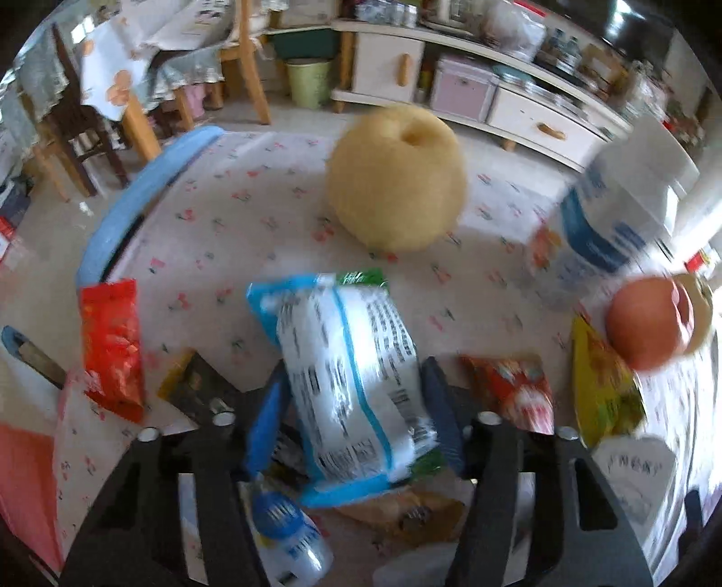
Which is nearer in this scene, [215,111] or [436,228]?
[436,228]

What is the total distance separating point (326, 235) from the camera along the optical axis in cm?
16.9

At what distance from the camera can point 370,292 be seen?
0.392 ft

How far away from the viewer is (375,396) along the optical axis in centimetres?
9.7

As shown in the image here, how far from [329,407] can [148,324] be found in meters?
0.13

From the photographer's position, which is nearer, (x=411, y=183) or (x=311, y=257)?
(x=411, y=183)

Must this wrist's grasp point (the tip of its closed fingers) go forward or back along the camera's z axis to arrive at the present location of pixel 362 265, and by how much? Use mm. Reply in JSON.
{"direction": "forward", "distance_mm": 30}

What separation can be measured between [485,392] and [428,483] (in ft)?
0.17

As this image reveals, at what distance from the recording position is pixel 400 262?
162mm

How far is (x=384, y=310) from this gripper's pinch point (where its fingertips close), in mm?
33

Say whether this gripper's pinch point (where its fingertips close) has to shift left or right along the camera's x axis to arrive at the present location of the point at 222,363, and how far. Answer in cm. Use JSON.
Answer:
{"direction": "left", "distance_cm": 7.0}

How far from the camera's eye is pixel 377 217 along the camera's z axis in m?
0.13

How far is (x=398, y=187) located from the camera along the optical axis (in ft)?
0.40

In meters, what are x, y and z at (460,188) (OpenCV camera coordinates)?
(0.052, -0.054, 0.125)

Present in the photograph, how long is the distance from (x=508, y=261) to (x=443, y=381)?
0.373 feet

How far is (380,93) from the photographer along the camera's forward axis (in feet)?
2.95

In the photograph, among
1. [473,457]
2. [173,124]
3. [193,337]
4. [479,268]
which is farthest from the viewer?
[173,124]

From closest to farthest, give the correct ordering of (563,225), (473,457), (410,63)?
(473,457)
(563,225)
(410,63)

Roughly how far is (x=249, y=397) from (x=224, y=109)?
1597 millimetres

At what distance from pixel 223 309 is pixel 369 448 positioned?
110mm

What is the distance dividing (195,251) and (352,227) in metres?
0.11

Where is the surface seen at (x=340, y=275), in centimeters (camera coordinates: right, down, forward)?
(-0.9, -1.1, 15.7)

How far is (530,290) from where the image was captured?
15.1 cm

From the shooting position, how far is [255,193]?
0.19 meters

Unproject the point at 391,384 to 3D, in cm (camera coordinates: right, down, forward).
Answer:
(1.3, 3.4, 10.1)

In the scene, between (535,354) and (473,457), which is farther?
(535,354)

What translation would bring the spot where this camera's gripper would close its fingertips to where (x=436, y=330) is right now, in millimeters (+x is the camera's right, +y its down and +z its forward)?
(43, -16, 13)
